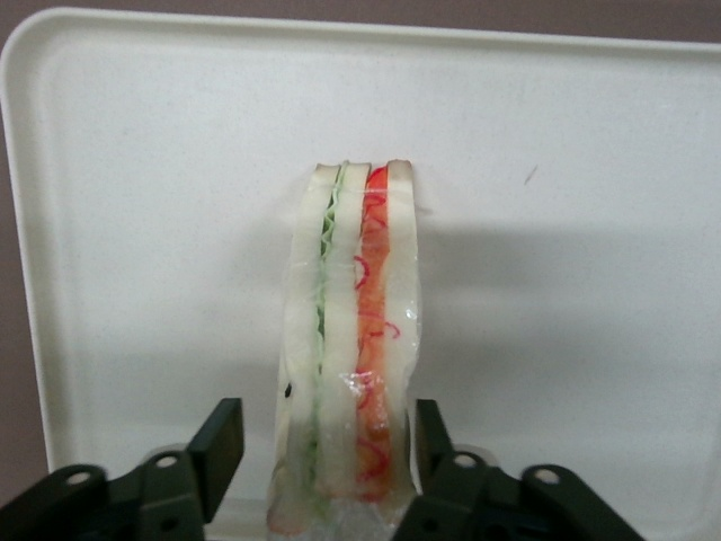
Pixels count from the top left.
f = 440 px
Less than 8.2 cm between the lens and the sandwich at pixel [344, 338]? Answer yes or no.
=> no
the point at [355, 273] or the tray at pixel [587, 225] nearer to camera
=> The point at [355, 273] is nearer.
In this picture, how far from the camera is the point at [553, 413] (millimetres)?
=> It's roughly 235 mm from the lens.
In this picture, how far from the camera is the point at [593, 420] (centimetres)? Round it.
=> Close to 24 cm.
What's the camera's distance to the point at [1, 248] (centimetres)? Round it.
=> Roughly 22 cm.
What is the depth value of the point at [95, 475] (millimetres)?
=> That's 106 mm.
